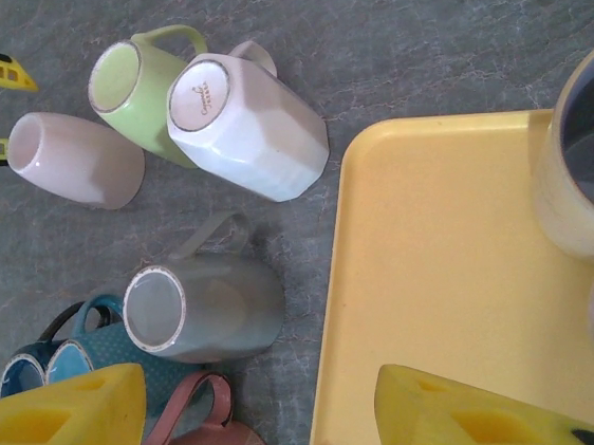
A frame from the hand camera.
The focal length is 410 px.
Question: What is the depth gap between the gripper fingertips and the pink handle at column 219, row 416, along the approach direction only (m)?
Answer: 0.149

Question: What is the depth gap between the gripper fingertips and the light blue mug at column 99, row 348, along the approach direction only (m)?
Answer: 0.149

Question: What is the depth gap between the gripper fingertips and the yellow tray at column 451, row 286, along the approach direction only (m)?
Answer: 0.151

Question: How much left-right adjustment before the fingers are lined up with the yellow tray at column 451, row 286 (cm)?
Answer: 12.2 right

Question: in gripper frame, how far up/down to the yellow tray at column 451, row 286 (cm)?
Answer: 7.6 down

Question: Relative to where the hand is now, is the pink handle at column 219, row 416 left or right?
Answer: left

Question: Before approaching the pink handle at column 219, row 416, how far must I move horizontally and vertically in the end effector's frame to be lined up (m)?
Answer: 0.031 left, then 0.193 down

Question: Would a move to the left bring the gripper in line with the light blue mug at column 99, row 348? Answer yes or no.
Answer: yes

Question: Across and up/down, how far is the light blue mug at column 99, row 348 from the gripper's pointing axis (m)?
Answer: 0.111 left, then 0.126 down

